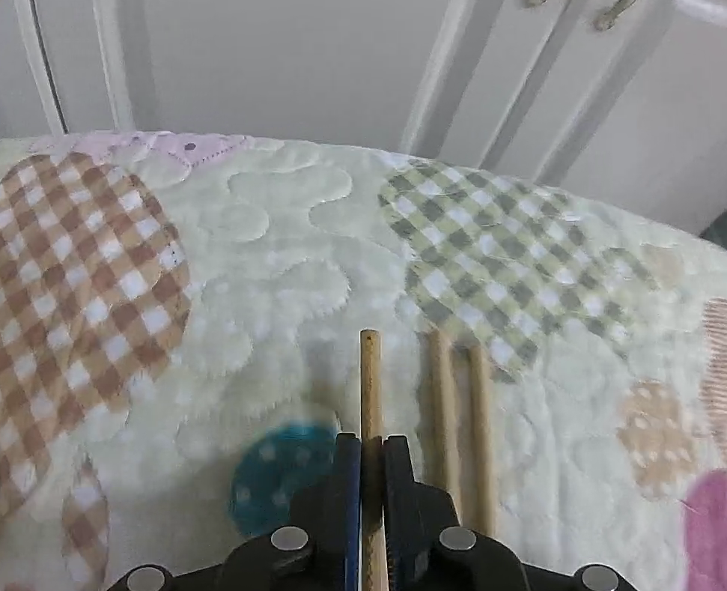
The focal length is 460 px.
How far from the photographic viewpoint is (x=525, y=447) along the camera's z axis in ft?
0.451

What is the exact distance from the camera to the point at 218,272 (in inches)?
5.82

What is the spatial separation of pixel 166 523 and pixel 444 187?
0.524ft

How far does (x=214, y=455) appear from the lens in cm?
11.9

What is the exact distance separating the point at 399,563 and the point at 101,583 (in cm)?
8.7

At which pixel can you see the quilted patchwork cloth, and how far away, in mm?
[262,242], 157 mm

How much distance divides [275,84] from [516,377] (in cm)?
33.3

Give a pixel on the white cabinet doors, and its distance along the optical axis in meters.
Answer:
(299, 2), 0.304 meters

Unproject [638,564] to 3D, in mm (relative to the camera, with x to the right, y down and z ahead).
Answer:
(98, 92, 121)

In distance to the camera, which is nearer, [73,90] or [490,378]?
[490,378]

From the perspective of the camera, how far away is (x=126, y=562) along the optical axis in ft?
0.320

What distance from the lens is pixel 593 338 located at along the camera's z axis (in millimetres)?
165

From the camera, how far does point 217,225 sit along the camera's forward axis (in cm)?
15.7

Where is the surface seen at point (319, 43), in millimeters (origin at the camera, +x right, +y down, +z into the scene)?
(-36, -209, 339)

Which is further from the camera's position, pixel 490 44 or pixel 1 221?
pixel 490 44

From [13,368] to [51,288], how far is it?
0.101 feet

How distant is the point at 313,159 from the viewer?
0.181 m

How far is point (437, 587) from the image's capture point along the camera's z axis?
0.066 metres

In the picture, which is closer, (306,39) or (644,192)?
(306,39)
